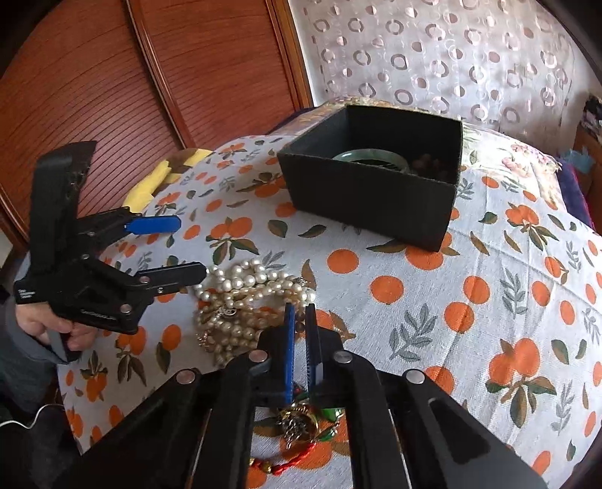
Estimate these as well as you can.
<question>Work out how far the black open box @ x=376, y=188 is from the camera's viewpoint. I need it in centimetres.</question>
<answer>13.3 cm</answer>
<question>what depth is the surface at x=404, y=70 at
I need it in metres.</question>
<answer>1.263 m</answer>
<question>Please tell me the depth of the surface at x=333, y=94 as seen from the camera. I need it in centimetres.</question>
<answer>180.3 cm</answer>
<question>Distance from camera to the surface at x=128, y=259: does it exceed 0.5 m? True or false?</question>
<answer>false</answer>
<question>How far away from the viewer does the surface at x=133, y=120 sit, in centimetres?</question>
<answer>55.1 cm</answer>
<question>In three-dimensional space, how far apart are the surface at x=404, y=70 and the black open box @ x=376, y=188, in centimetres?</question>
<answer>197.4 cm</answer>
